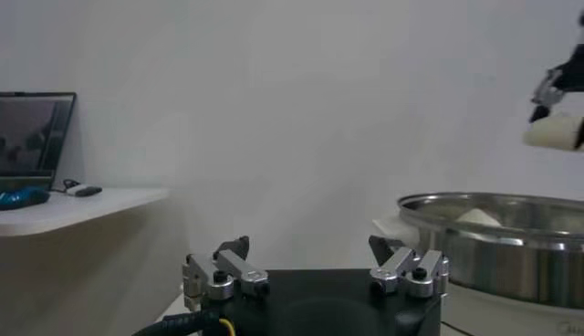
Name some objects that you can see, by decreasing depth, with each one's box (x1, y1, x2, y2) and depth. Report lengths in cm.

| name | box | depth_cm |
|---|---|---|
| laptop | [0, 92, 77, 192] | 69.7 |
| white food piece | [456, 208, 502, 226] | 46.5 |
| blue computer mouse | [0, 187, 50, 211] | 46.1 |
| white food piece | [524, 114, 583, 151] | 43.3 |
| white food piece | [373, 215, 420, 248] | 40.3 |
| white steamer base | [443, 284, 584, 336] | 32.7 |
| stainless steel pot | [398, 193, 584, 309] | 28.9 |

